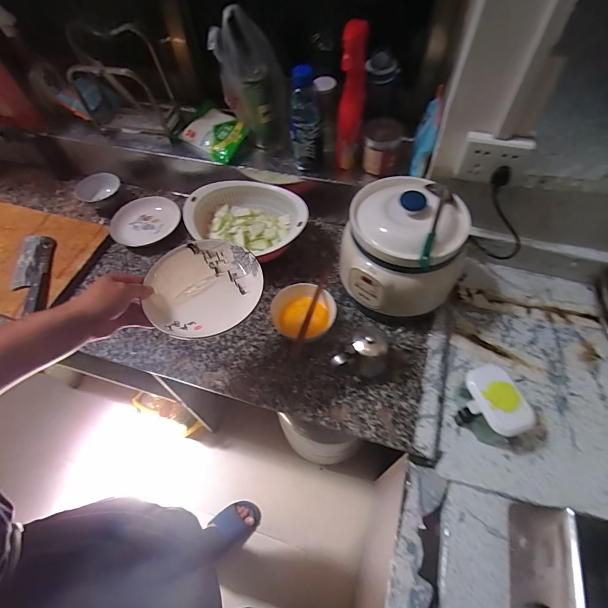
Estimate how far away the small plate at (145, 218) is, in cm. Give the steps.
Opposite edges: (112, 238), (177, 205)
Real size ≈ 19.0 cm
Size in pixels = √((177 - 112)² + (238 - 205)²) = 73 px
Focal length ≈ 360 px
Distance from the camera = focal length · real size / size in pixels = 360 · 19.0 / 73 = 93.7 cm
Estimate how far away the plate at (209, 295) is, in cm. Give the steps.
Opposite edges: (144, 283), (263, 283)
Real size ≈ 18.4 cm
Size in pixels = 263 - 144 = 119 px
Distance from the camera = focal length · real size / size in pixels = 360 · 18.4 / 119 = 55.7 cm
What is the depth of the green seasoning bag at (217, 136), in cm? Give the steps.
Opposite edges: (190, 122), (238, 152)
Real size ≈ 14.5 cm
Size in pixels = √((238 - 190)² + (152 - 122)²) = 57 px
Distance from the camera = focal length · real size / size in pixels = 360 · 14.5 / 57 = 91.6 cm
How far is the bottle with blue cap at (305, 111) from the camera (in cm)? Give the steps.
Opposite edges: (305, 64), (305, 170)
Real size ≈ 22.6 cm
Size in pixels = 170 - 64 = 106 px
Distance from the camera = focal length · real size / size in pixels = 360 · 22.6 / 106 = 76.8 cm
